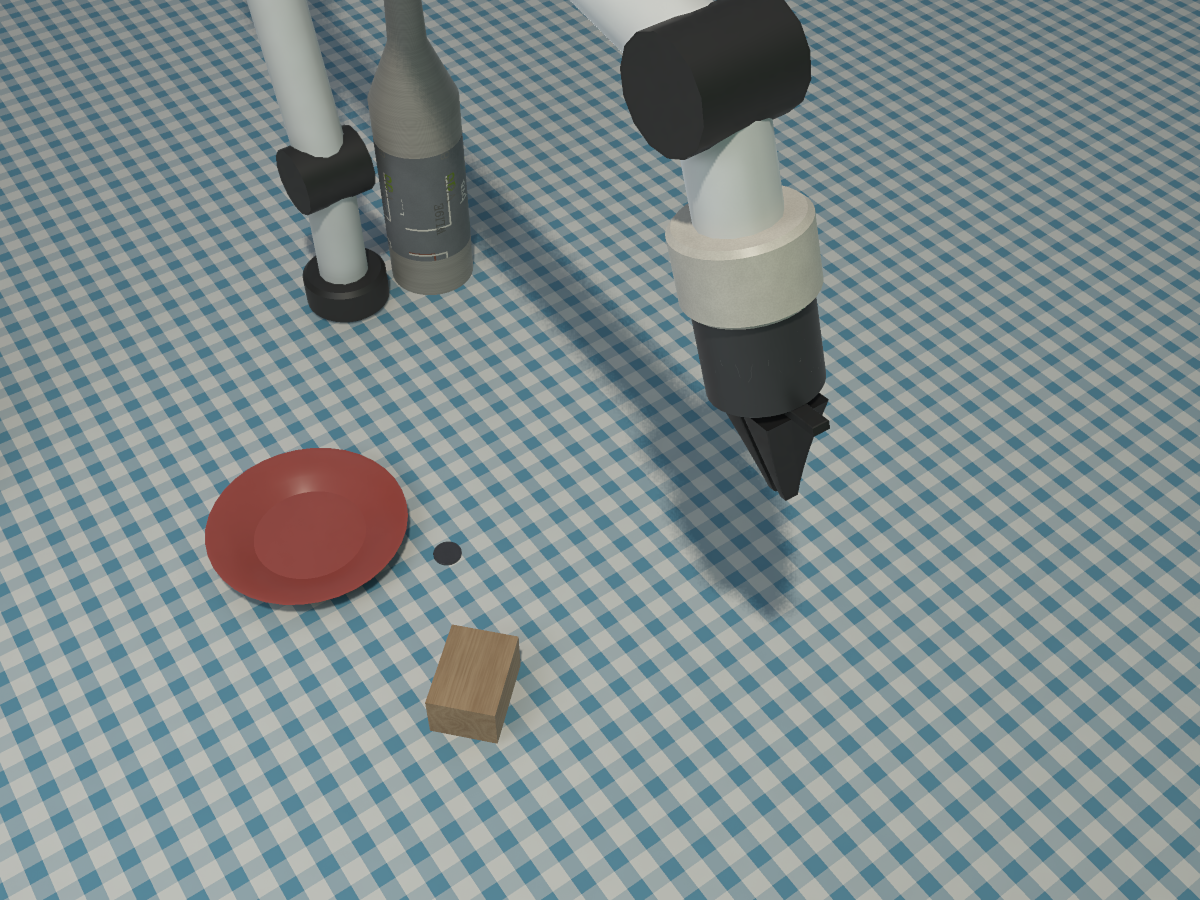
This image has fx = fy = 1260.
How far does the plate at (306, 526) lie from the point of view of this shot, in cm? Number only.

97.9

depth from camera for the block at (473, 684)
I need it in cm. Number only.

84.9

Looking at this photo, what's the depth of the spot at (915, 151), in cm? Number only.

132.6

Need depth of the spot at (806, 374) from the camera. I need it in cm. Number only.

62.0

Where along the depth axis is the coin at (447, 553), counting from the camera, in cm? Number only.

96.6

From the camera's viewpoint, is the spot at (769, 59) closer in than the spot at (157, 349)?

yep

